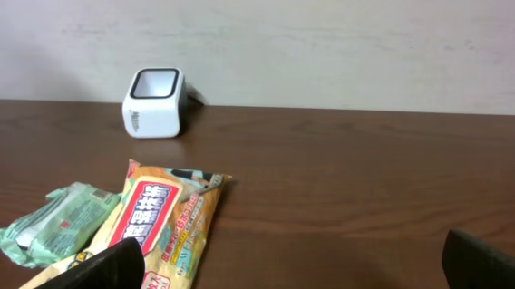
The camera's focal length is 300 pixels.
In a left-right flipped copy of this image, is the gripper to the right or left of the white barcode scanner?
Answer: left
If this scene were split into depth-ordered layers for compositing, would the layer for the white barcode scanner sit above the layer for the packet @ x=161, y=215?
Answer: no
With fake shallow focus locked on the nearest part of the scene, which of the white barcode scanner or the packet @ x=161, y=215 would look crisper?
Answer: the packet
Seen from the camera, to align the gripper with the white barcode scanner, should I move the gripper left or right?
Answer: left
Should an alarm that triggers when the packet @ x=161, y=215 is left of the gripper in the camera view stay silent?
Answer: no
